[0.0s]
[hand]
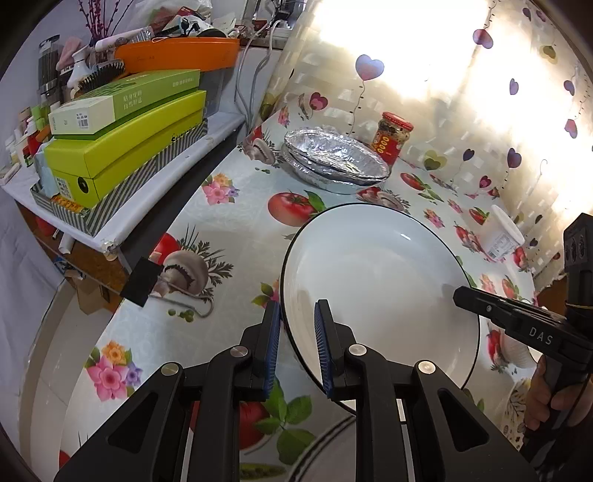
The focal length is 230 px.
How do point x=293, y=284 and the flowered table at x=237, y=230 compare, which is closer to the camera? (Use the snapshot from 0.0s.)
The closer one is point x=293, y=284.
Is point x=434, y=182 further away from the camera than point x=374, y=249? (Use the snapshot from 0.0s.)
Yep.
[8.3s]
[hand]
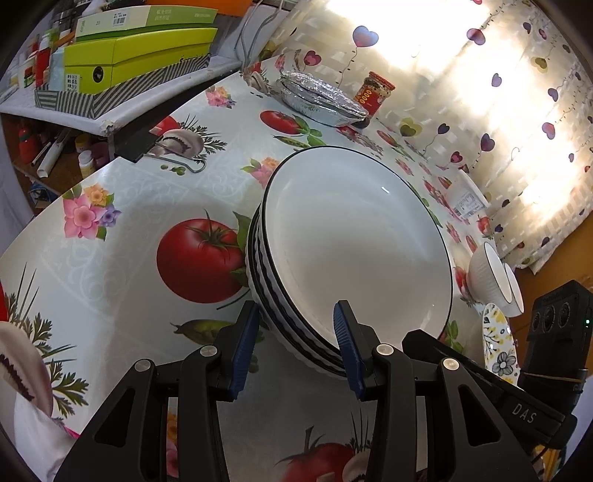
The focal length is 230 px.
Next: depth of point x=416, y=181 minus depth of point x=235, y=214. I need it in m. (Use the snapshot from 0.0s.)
Roughly 0.22 metres farther from the camera.
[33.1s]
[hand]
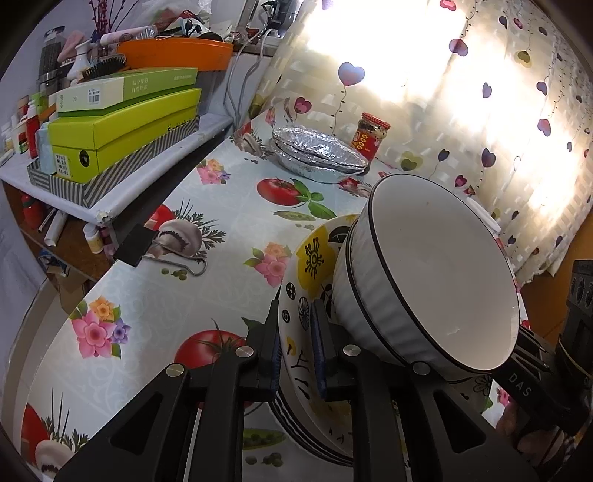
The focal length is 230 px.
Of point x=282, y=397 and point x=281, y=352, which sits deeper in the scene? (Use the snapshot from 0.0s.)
The more distant is point x=281, y=352.
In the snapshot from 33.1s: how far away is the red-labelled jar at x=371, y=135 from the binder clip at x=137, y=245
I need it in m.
Somewhere around 0.44 metres.
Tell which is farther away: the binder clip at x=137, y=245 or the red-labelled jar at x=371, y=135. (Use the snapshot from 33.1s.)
The red-labelled jar, I'd say.
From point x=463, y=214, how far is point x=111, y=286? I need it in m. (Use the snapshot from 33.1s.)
0.29 metres or so.
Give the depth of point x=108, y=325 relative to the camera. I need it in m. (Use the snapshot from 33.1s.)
Close to 0.13 metres.
